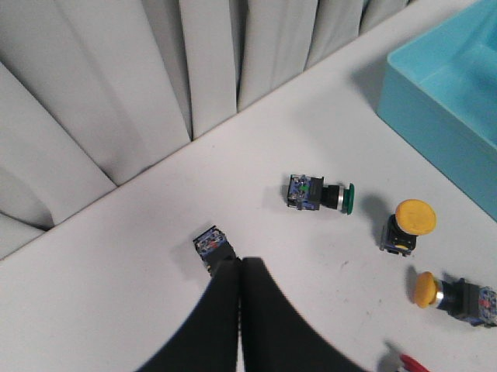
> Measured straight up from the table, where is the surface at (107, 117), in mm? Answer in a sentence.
Its height is 142 mm.
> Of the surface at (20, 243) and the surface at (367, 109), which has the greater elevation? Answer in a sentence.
The surface at (20, 243) is higher.
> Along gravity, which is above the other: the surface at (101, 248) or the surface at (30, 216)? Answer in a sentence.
The surface at (30, 216) is higher.
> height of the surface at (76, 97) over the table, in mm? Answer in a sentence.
Its height is 183 mm.
